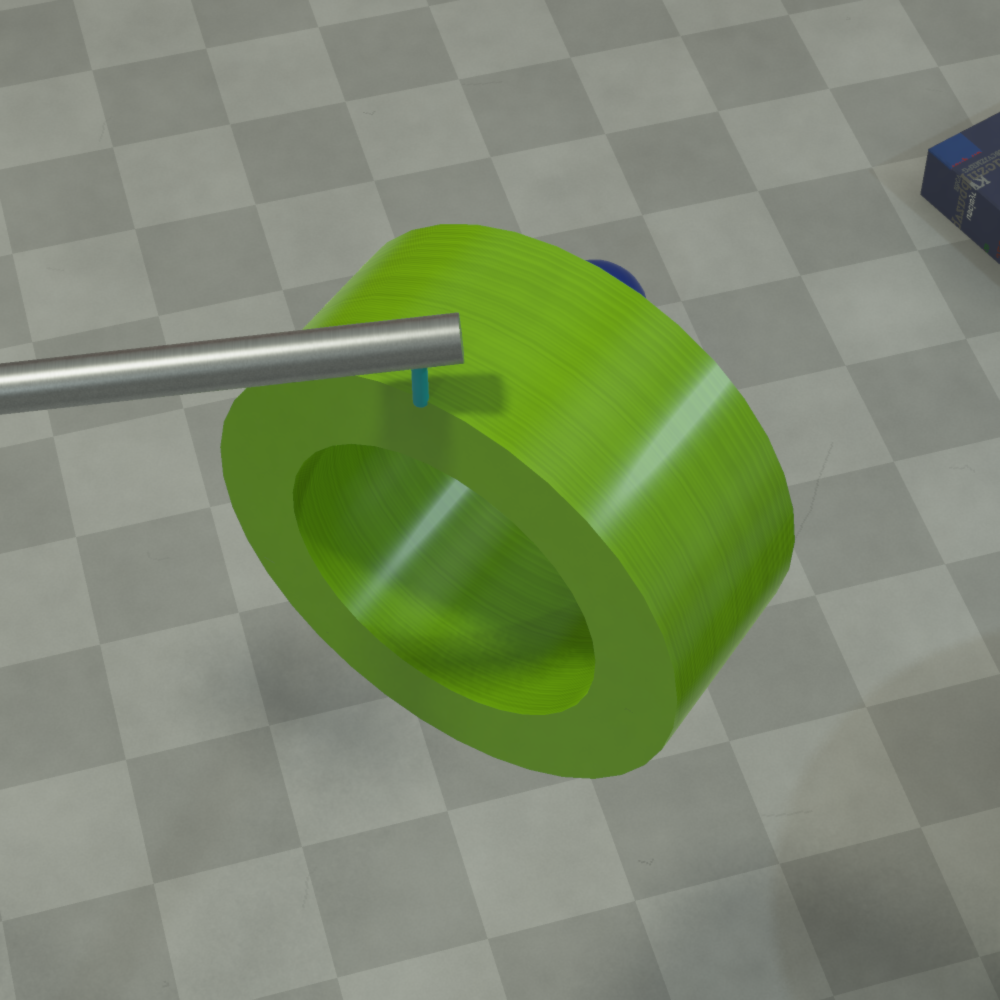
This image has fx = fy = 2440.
Along the camera's viewing axis, the spot at pixel (634, 10) is 1099 mm out.
Seen from the camera, the spot at pixel (930, 196) lies further off than the spot at pixel (256, 486) by about 493 mm.
The distance from the camera to the spot at pixel (790, 878) comes out to 821 mm.
Between the spot at pixel (755, 479) and the spot at pixel (650, 977), the more distant from the lens is the spot at pixel (650, 977).
The distance from the camera to the spot at pixel (440, 603) comes out to 549 mm.
The spot at pixel (790, 878) lies at a distance from the spot at pixel (634, 10) of about 446 mm.
The distance separating the spot at pixel (440, 603) and the spot at pixel (930, 196) is roughly 529 mm.
